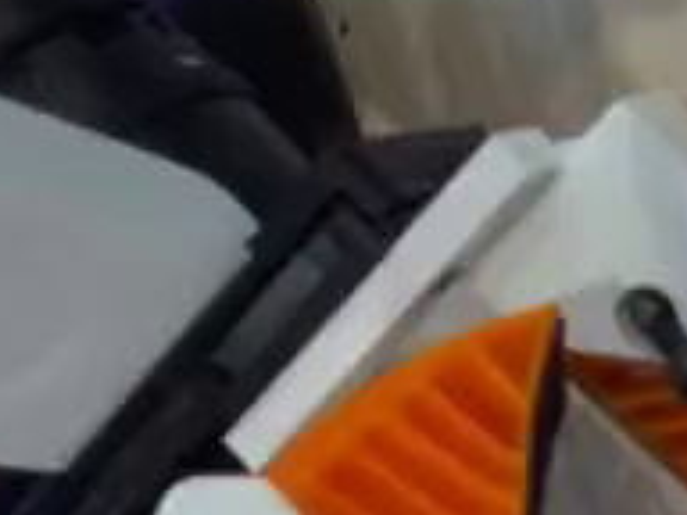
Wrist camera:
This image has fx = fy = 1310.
Point x=599, y=62 lies at roughly thirty-nine centimetres from the camera.
The z-distance from the camera to point x=406, y=44 is forty-two centimetres.
The depth of point x=8, y=402 is twenty-three centimetres.
Measured from the camera, point x=685, y=287 is twenty centimetres away.
Measured from the camera, point x=119, y=384 is twenty-four centimetres away.
Looking through the camera, point x=663, y=244 is about twenty centimetres away.
The vector from point x=8, y=402 to point x=105, y=309 has a length of two centimetres.
